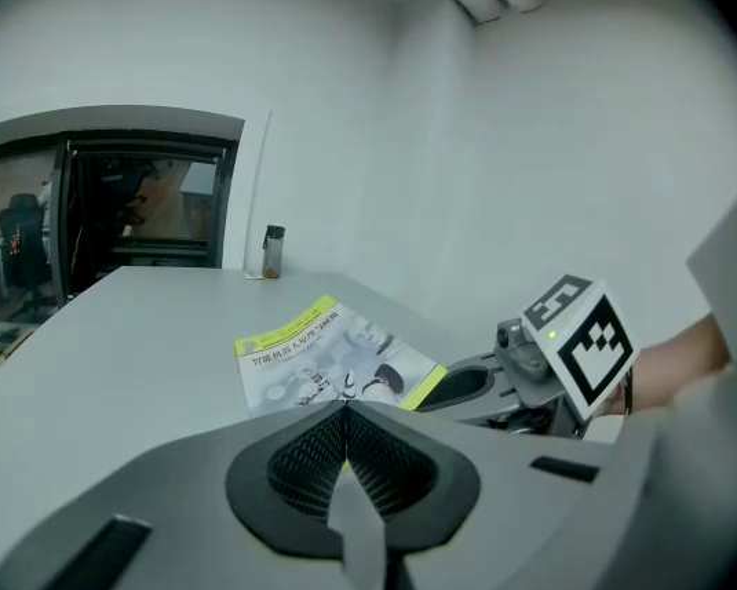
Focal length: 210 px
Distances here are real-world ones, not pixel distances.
Input: distance from the spot at pixel (393, 208) to the spot at pixel (296, 215)? Roughly is fine.
Output: About 42 centimetres.
Input: Please tell me the depth of the spot at pixel (361, 171) as seen from the camera. Roughly is fine.
Output: About 95 centimetres.
Input: For the log: distance between the spot at pixel (442, 360) and the spot at pixel (361, 171)? Roughly is fine.
Output: About 94 centimetres.
Input: Can you tell how far the spot at pixel (211, 283) is from the camera? Roughly is fine.
Output: About 53 centimetres.
Input: Estimate the distance from the camera to the spot at pixel (254, 149). Roughly is fine.
Output: About 64 centimetres.
Input: Depth of the spot at pixel (171, 214) from the viewer? Roughly is fine.
Output: About 95 centimetres.
